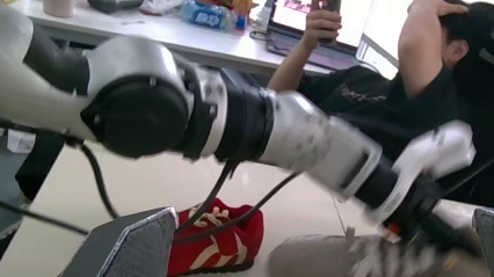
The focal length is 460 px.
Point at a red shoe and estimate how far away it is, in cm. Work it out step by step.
Pixel: (230, 249)
Edges: (211, 206), (217, 271)
Size in pixels = sqrt((217 - 211)^2 + (271 - 206)^2) = 65 px
Real size: about 7.0 cm
Depth = focal length * real size / size in pixels = 460 * 7.0 / 65 = 49.5 cm
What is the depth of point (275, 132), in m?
0.373
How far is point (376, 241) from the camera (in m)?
0.456
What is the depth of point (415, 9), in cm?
93.7
